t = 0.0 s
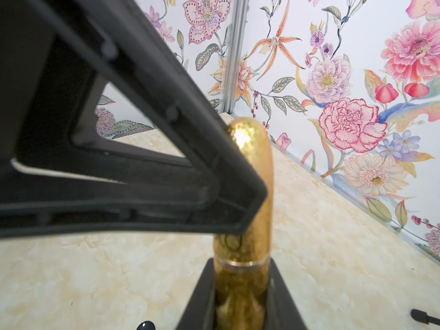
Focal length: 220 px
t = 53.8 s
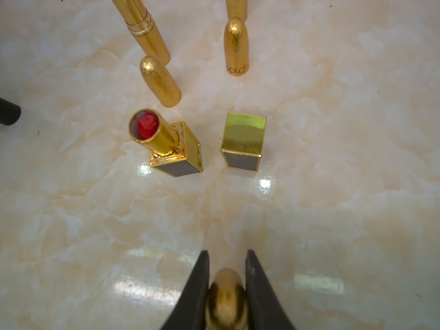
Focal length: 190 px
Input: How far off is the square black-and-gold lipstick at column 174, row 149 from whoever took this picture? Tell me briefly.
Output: About 0.103 m.
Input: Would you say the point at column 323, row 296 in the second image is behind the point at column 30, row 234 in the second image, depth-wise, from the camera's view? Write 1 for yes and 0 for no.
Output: 0
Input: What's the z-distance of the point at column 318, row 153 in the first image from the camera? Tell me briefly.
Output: Somewhere near 0.627 m.
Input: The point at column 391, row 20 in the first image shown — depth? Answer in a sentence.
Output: I'd estimate 0.399 m.
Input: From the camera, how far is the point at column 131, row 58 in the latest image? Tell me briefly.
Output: Roughly 0.174 m.
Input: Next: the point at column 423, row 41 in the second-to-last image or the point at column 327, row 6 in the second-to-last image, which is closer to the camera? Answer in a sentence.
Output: Pretty sure it's the point at column 423, row 41 in the second-to-last image.
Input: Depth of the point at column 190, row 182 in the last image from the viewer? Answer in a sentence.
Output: The depth is 0.139 m.
